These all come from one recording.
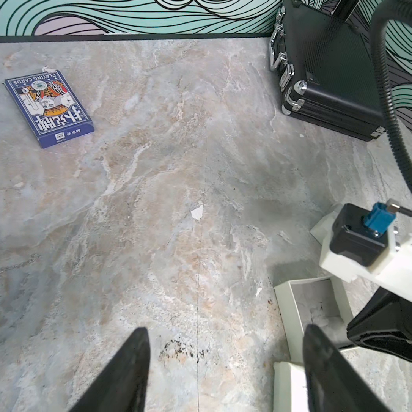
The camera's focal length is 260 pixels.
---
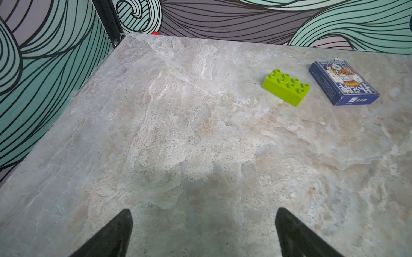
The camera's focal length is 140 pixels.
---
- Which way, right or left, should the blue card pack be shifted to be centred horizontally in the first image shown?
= right
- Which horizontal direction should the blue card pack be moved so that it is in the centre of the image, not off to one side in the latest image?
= left
